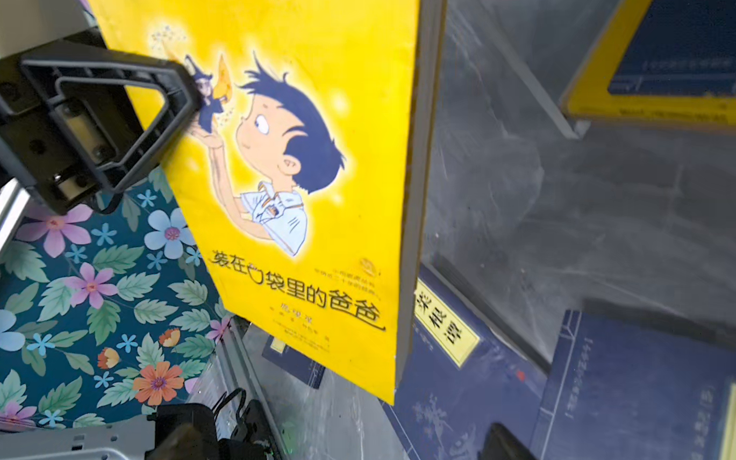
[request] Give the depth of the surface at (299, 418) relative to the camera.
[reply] 44.5 centimetres.
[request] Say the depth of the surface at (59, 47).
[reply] 15.6 centimetres.
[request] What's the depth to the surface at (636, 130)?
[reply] 31.2 centimetres.
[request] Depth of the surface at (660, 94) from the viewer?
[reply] 25.6 centimetres.
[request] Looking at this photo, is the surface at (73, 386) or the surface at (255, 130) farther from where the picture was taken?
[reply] The surface at (73, 386).
